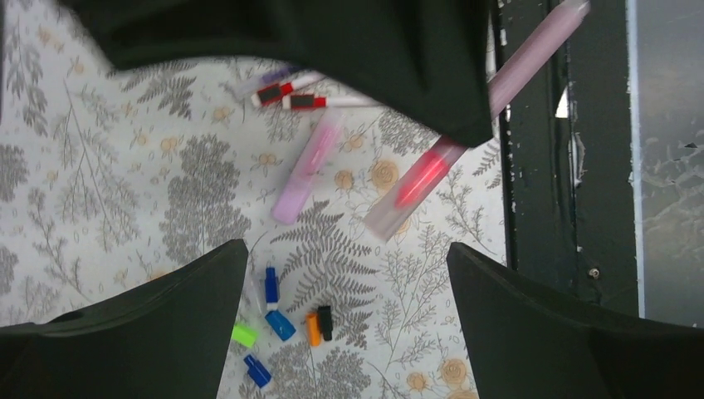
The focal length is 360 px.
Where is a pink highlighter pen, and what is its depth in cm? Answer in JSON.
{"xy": [294, 195], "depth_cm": 33.2}
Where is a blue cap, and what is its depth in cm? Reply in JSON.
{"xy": [277, 320], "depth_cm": 34.8}
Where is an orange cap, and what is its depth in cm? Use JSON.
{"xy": [311, 317], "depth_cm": 35.1}
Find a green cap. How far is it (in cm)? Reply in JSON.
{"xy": [245, 334], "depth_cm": 35.0}
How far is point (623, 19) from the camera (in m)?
0.34
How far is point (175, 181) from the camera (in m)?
0.35
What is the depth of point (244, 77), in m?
0.34
